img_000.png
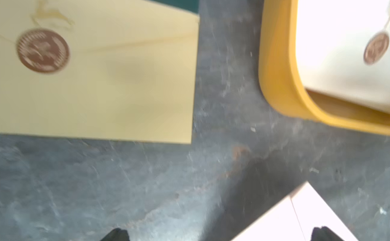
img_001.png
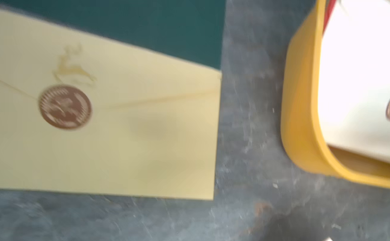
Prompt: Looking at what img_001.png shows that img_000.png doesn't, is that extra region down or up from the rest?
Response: up

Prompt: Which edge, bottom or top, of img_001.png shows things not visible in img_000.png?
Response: top

